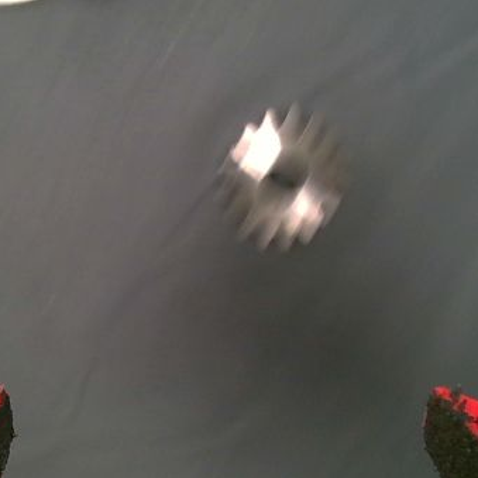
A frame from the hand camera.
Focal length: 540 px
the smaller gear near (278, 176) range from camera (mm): 248
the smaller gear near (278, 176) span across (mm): 53
